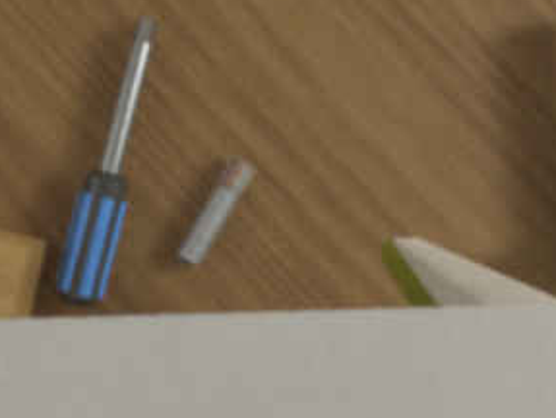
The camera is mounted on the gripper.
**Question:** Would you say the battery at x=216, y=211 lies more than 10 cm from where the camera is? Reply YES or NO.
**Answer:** YES.

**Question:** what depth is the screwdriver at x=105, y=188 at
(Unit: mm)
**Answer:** The camera sees the screwdriver at x=105, y=188 at a depth of 276 mm.

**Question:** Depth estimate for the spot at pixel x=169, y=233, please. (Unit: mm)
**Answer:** Looking through the camera, the spot at pixel x=169, y=233 is about 296 mm away.

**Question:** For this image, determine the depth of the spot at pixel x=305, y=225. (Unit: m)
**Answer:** Along the camera's viewing axis, the spot at pixel x=305, y=225 is 0.302 m out.

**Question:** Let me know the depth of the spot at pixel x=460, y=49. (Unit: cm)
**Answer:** The spot at pixel x=460, y=49 lies at roughly 31.0 cm from the camera.

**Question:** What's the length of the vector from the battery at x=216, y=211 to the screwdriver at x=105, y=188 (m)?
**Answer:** The distance from the battery at x=216, y=211 to the screwdriver at x=105, y=188 is 0.043 m.

